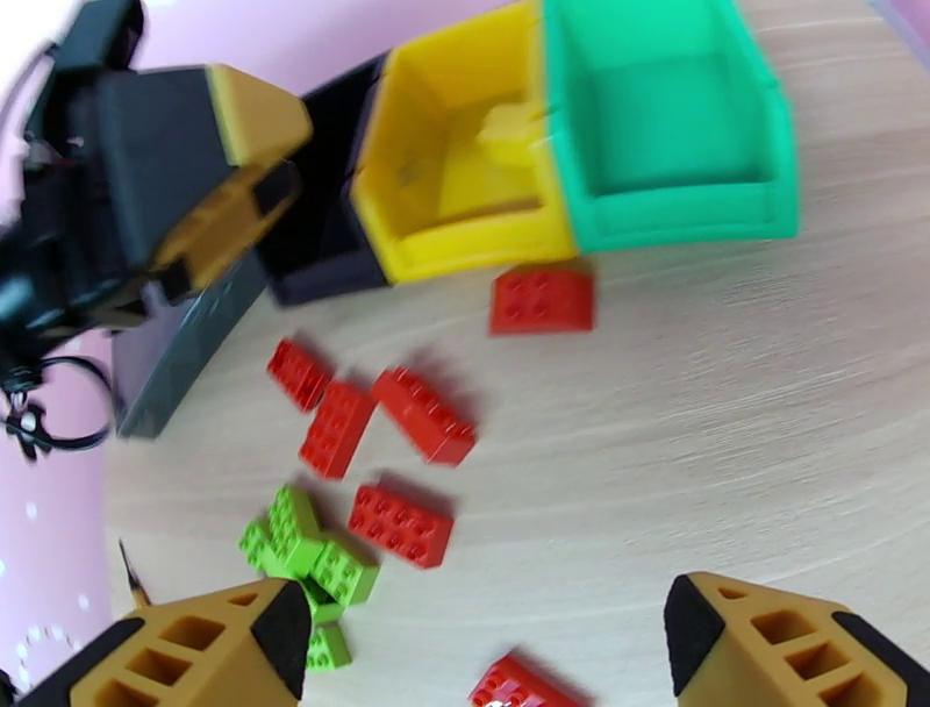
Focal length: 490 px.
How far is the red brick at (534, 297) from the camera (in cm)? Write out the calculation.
True size ≈ 6.0 cm
Endpoints: (490, 300), (594, 295)
Size in pixels = sqrt((594 - 490)^2 + (300 - 295)^2) = 104 px
Depth = focal length * true size / size in pixels = 490 * 6.0 / 104 = 28.3 cm
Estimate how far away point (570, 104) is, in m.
0.226
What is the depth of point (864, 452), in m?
0.180
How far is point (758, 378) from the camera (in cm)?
21.8
